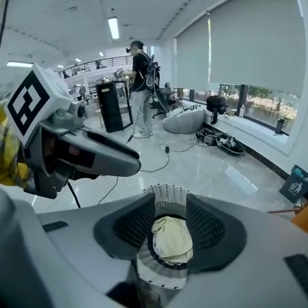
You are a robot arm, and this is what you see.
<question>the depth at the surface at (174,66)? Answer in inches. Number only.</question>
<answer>102.3</answer>
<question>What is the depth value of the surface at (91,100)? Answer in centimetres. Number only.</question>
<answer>396.2</answer>
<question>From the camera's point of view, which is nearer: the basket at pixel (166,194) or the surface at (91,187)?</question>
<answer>basket at pixel (166,194)</answer>
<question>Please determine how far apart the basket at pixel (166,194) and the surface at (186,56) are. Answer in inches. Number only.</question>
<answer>124.6</answer>
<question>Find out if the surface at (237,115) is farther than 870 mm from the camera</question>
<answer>Yes</answer>
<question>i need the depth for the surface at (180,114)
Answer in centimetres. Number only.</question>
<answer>152.0</answer>
